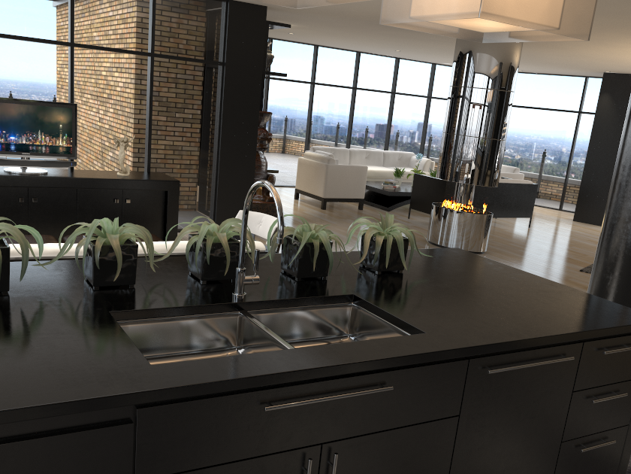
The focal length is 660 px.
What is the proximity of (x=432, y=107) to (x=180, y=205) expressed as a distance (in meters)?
8.25

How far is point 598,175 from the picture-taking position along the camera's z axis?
12.4 meters

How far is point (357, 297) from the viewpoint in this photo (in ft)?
7.94

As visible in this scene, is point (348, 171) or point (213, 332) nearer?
point (213, 332)

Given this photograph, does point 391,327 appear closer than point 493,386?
No

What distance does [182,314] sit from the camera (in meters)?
2.11

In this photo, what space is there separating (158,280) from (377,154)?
11.9 meters

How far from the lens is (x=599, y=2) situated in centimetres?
559

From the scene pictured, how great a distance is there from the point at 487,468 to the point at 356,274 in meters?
0.92

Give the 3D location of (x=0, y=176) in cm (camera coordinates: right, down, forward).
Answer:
(-300, -57, 639)

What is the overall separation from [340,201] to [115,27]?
4880 mm

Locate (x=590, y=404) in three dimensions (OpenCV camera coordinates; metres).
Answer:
(1.02, 0.62, 2.40)

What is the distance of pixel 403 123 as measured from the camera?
14536mm

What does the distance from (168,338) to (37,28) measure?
5984mm

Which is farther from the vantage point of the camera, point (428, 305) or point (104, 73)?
point (104, 73)

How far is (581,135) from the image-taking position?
13.8 meters

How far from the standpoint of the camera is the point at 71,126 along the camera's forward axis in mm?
6912

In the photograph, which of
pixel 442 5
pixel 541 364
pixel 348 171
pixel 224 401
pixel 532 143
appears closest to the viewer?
pixel 224 401

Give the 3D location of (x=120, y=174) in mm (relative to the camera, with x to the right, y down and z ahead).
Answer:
(-2091, -659, 7193)

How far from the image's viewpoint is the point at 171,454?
5.12 ft

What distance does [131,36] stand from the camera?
24.6 feet

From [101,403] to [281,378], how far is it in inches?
17.7

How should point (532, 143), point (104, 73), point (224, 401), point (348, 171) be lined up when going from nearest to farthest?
1. point (224, 401)
2. point (104, 73)
3. point (348, 171)
4. point (532, 143)
